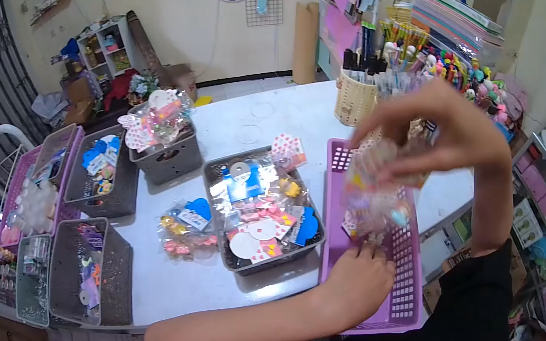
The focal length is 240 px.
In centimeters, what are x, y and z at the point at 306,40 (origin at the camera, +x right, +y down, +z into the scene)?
(32.4, -127.6, 203.4)

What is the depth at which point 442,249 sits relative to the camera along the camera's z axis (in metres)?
1.234

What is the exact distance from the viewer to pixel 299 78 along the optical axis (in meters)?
2.302

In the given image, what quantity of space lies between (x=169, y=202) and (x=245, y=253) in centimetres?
17.2

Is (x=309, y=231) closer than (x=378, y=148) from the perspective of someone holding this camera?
No

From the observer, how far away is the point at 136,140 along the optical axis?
29.9 cm

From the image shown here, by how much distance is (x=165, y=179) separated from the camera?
13.64 inches

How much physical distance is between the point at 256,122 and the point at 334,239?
0.258 meters

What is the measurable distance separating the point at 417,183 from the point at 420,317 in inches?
5.94

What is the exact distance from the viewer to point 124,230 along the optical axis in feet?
0.995

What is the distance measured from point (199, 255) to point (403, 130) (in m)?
0.279

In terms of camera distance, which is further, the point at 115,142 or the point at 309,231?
the point at 115,142

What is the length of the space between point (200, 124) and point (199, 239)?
9.64 inches

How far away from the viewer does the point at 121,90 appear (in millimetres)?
1670

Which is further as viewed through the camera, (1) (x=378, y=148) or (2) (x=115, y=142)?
(2) (x=115, y=142)

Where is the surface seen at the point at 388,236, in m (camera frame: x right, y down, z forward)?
(0.163, 0.094, 0.294)

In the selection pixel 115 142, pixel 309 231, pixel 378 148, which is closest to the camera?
pixel 378 148

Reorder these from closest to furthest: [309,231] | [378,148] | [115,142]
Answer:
1. [378,148]
2. [309,231]
3. [115,142]

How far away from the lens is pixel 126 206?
0.970 feet

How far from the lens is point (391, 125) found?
15.4 cm

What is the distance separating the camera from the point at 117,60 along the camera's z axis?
5.448 ft

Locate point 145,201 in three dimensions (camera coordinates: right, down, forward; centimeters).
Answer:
(-20.4, 5.1, 33.4)

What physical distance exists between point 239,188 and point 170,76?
2160mm
